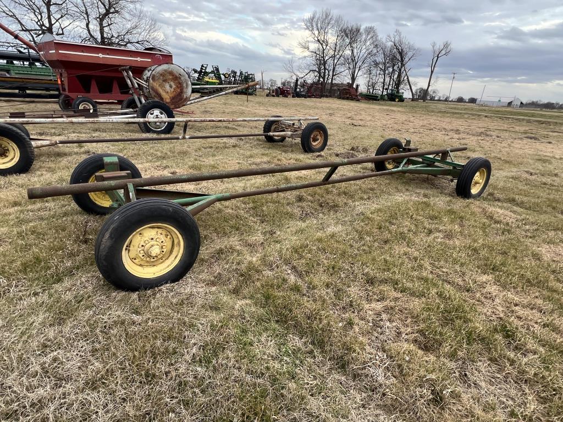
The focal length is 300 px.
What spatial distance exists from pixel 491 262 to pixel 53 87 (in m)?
18.0

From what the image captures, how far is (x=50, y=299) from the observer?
202 cm

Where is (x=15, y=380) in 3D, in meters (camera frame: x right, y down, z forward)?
(-1.34, 0.86, 1.51)

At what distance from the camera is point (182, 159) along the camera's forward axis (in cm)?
576

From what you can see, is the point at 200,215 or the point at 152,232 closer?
the point at 152,232

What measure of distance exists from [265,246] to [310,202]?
55.7 inches

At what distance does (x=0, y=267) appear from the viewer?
7.38 feet

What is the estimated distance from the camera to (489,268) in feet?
9.16

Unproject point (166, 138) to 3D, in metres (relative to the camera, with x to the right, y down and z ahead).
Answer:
(-2.21, -1.41, 5.75)

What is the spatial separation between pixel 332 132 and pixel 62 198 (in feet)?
28.2

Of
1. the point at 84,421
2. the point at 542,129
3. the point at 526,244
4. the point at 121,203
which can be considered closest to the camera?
the point at 84,421

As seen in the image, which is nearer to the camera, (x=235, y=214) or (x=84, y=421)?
(x=84, y=421)

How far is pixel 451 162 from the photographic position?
4859 millimetres

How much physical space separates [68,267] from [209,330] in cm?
134

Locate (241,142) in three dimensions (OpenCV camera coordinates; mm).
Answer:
(-1068, -1824, 7867)

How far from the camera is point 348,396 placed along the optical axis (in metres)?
1.59

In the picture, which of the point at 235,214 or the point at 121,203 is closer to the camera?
the point at 121,203

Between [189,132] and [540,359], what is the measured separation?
29.4 feet

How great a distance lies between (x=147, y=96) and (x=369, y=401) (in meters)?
9.98

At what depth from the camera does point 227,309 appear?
81.6 inches

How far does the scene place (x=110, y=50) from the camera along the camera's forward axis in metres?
9.07

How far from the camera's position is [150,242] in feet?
6.98

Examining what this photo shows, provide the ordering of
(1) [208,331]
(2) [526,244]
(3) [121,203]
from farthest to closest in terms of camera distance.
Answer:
(2) [526,244]
(3) [121,203]
(1) [208,331]
